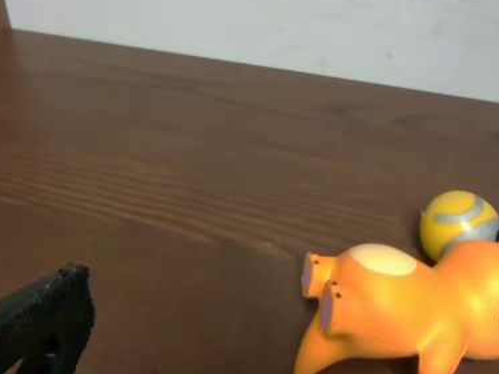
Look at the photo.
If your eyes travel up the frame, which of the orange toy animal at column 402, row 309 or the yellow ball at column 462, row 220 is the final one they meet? the yellow ball
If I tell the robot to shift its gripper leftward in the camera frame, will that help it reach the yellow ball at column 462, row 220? no
